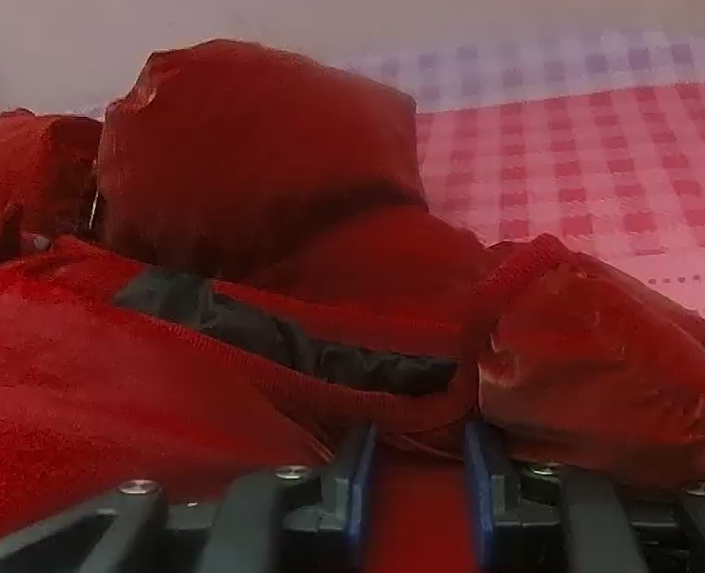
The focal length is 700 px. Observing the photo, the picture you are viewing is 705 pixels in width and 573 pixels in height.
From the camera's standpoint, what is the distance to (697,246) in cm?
24.4

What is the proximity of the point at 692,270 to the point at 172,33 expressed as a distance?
17.22 inches

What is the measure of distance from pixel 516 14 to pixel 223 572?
42.2 centimetres

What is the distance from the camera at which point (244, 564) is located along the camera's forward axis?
0.074 m

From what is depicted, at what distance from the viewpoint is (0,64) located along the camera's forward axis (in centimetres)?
59.6

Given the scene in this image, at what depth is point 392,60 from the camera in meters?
0.462

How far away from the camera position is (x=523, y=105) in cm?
38.5

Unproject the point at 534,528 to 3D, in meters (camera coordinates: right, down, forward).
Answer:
(0.024, 0.032, 0.087)

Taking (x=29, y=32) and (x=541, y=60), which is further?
(x=29, y=32)

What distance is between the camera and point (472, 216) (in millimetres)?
303

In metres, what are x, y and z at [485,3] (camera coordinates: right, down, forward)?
(0.083, -0.184, 0.425)

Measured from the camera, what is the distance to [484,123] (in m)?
0.376

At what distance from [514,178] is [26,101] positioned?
19.73 inches

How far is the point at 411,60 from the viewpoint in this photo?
45.3 cm

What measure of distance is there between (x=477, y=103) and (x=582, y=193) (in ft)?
0.422
